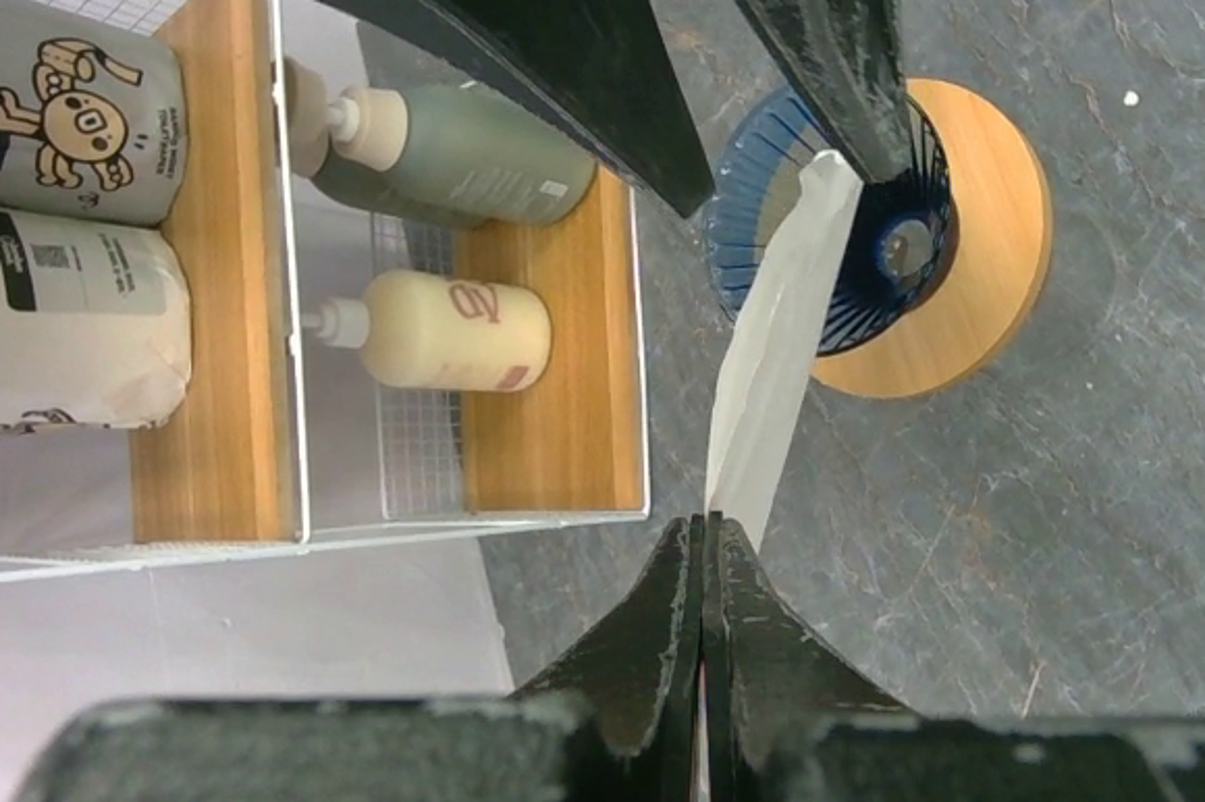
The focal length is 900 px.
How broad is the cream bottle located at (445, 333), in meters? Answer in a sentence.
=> The true width of the cream bottle located at (445, 333) is 0.076m.
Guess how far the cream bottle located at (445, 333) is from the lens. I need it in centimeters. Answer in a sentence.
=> From the viewpoint of this photo, the cream bottle located at (445, 333) is 57.7cm away.
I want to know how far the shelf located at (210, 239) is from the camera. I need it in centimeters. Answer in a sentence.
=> The shelf located at (210, 239) is at a depth of 46.1cm.
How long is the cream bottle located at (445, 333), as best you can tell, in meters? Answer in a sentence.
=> The overall length of the cream bottle located at (445, 333) works out to 0.158m.
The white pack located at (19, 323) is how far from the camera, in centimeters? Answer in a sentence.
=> The z-distance from the camera to the white pack located at (19, 323) is 41.5cm.
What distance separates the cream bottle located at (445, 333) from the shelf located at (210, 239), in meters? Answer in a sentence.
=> The straight-line distance between the cream bottle located at (445, 333) and the shelf located at (210, 239) is 0.149m.
